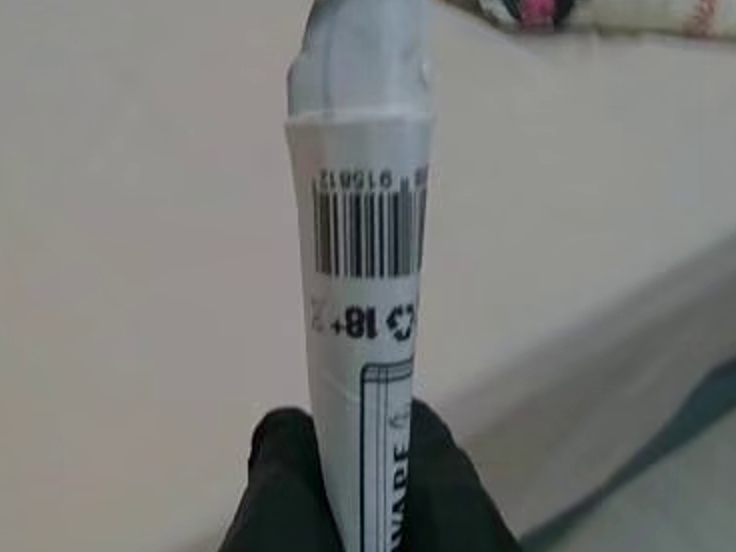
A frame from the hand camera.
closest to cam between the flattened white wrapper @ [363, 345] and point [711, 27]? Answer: flattened white wrapper @ [363, 345]
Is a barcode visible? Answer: Yes, a barcode is visible.
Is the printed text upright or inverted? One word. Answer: Inverted
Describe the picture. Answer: Black gripper fingers hold a narrow white item printed with a barcode, a recycling symbol and an upside-down "18+", above a blurry pale surface.
